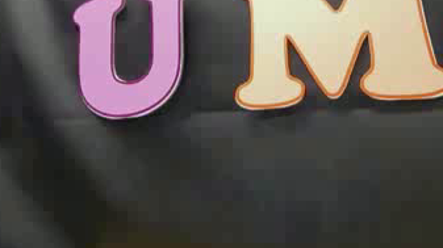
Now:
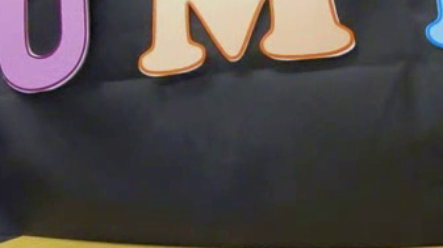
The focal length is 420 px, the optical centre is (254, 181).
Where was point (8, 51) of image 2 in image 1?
[91, 74]
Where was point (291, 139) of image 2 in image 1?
[387, 179]
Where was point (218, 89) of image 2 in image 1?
[315, 126]
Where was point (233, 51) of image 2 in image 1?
[333, 88]
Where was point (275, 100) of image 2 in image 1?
[372, 139]
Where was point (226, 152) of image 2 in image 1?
[321, 190]
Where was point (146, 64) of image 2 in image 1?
[243, 97]
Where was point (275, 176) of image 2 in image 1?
[369, 216]
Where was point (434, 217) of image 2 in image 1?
out of view
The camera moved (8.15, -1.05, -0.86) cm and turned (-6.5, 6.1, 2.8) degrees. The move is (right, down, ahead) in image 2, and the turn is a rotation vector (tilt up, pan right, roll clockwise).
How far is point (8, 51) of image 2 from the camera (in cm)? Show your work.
Same point in image 1: (91, 74)
Lens distortion: too large to triangulate
Depth ≈ 71.0 cm
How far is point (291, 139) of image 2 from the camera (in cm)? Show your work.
Same point in image 1: (387, 179)
Lens distortion: too large to triangulate
Depth ≈ 66.3 cm
